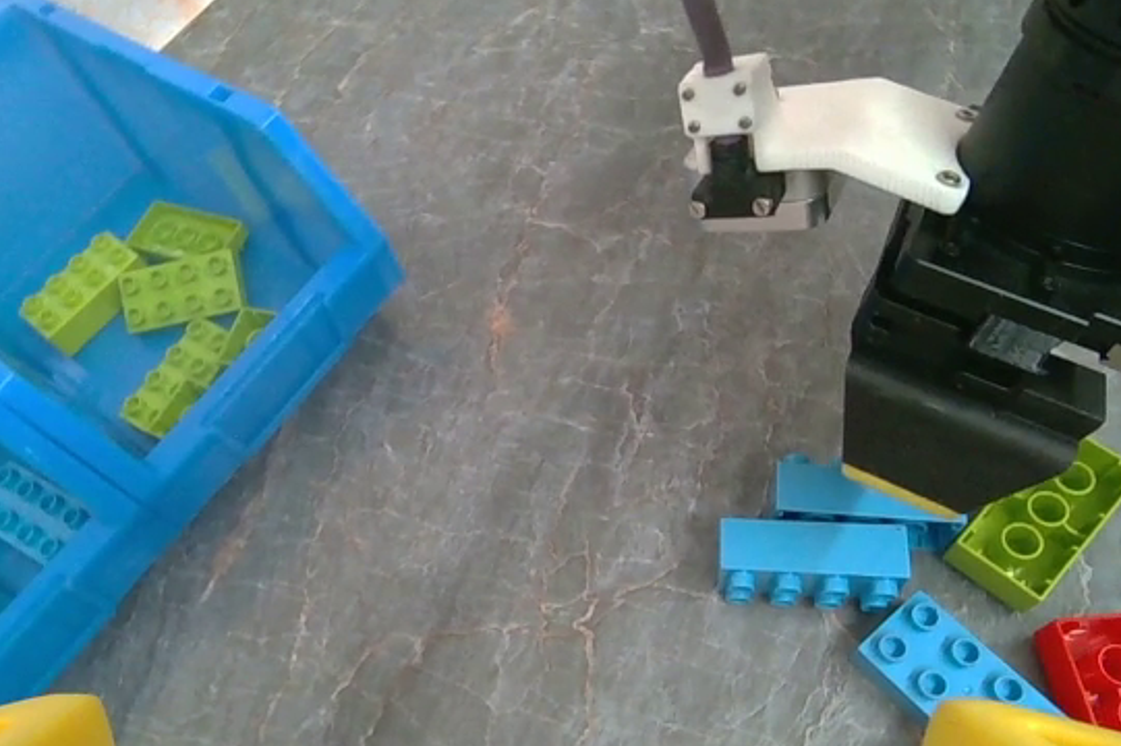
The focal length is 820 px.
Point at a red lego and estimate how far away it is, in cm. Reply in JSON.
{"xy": [1109, 664], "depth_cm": 26.6}
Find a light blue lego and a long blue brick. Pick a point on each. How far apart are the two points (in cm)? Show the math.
Light blue lego: pixel (921, 653), depth ≈ 27.5 cm
Long blue brick: pixel (815, 492), depth ≈ 29.5 cm
Gap across the image ≈ 6.1 cm
Depth gap = 29.5 - 27.5 = 2.0 cm
Straight-line distance = √(gap across the image² + depth gap²) = √(6.1² + 2.0²) = 6.4 cm
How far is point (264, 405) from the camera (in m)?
0.353
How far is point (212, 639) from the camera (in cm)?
35.0
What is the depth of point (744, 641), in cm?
30.7
